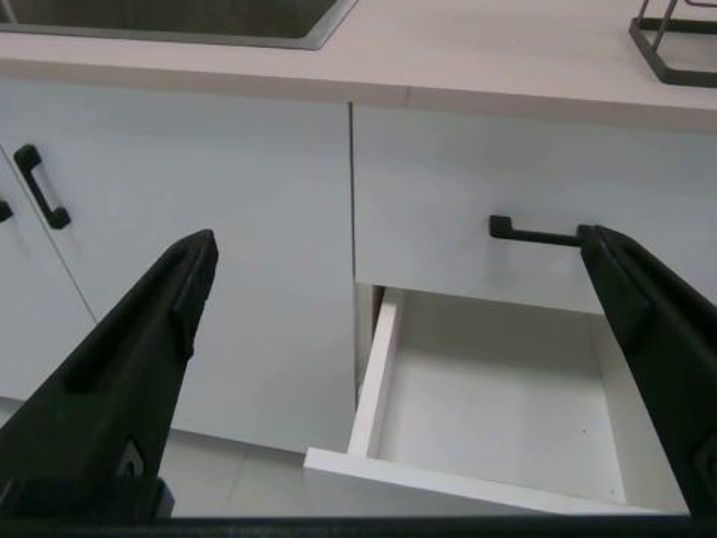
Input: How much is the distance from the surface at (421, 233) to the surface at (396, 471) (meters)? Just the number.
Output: 0.226
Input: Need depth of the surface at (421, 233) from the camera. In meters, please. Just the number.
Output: 0.495
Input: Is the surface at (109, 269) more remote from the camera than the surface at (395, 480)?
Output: yep
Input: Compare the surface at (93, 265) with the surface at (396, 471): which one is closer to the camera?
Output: surface at (396, 471)
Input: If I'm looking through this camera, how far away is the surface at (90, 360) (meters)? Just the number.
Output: 0.085
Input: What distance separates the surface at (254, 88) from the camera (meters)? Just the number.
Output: 0.409
